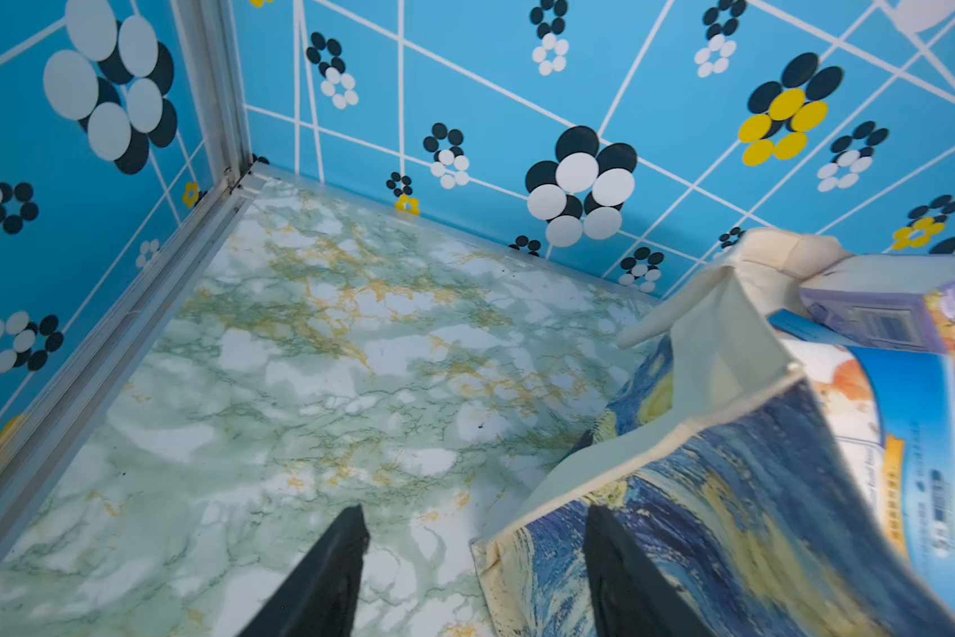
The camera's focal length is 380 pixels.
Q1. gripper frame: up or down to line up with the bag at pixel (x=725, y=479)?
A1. down

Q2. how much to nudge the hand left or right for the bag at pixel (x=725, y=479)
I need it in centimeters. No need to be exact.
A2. right 12

